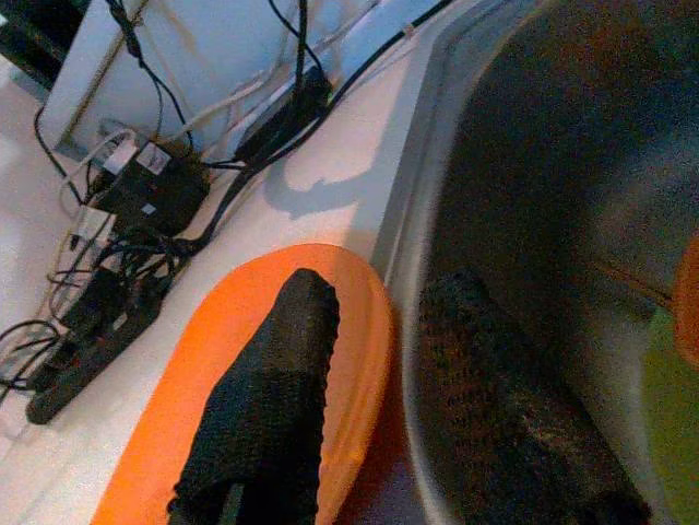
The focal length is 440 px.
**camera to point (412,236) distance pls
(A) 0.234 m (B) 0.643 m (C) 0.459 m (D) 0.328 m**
A

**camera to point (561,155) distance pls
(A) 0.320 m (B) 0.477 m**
A

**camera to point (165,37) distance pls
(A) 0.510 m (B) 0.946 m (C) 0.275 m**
A

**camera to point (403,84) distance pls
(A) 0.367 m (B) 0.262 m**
A

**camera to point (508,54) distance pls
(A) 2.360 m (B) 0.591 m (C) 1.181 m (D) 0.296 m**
D

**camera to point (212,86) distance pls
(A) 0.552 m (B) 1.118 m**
A

